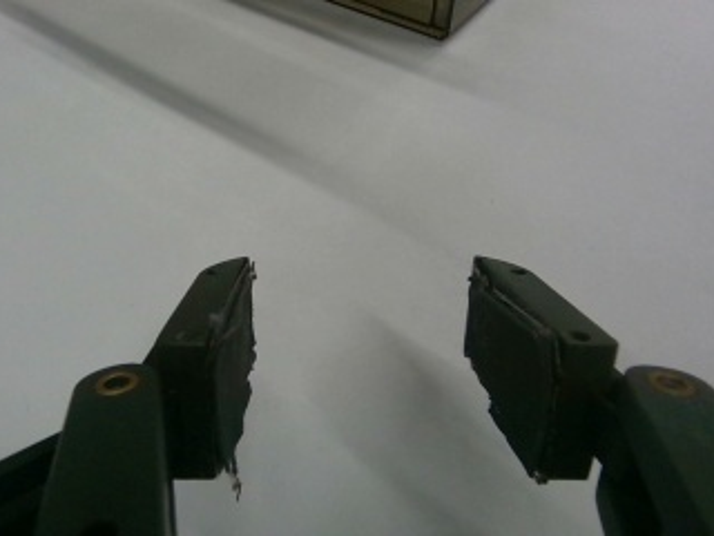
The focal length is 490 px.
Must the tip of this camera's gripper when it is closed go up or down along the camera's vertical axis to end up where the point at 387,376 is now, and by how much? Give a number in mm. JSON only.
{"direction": "down", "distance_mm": 22}

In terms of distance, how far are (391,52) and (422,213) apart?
8.6cm

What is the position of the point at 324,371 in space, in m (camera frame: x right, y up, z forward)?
(-0.009, -0.028, 0.129)

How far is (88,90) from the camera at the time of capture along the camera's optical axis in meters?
0.194

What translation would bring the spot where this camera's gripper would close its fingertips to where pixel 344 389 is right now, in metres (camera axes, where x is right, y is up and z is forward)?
(-0.004, -0.025, 0.014)

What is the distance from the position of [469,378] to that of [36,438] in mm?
113

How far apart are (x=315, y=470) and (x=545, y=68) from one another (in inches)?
6.77

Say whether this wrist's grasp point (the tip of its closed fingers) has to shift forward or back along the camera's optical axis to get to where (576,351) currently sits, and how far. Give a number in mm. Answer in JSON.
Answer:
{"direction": "back", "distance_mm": 43}

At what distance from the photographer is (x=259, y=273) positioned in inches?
5.72

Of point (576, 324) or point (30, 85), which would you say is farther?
point (30, 85)

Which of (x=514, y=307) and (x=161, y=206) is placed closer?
(x=514, y=307)

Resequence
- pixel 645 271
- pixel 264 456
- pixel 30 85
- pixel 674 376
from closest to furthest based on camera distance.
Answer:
1. pixel 674 376
2. pixel 264 456
3. pixel 645 271
4. pixel 30 85

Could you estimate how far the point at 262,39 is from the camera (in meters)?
0.211

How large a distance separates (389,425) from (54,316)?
0.102 meters

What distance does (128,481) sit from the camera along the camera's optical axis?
48 mm

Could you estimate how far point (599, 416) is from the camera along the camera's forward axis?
7.1 cm

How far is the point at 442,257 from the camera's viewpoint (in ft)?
0.484

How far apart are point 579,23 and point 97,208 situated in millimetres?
208

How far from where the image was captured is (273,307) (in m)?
0.139

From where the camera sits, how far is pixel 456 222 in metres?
0.155

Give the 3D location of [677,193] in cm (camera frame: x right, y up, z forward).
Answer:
(10.1, 2.4, 16.0)

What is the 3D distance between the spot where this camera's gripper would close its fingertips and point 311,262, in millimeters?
38

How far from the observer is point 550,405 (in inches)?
2.84

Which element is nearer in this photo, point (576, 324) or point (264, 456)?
point (576, 324)

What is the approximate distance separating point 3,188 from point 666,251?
0.219m

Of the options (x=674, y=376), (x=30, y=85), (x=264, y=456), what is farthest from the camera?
(x=30, y=85)

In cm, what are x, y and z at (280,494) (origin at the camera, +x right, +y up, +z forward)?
(-1.8, -5.3, 11.2)
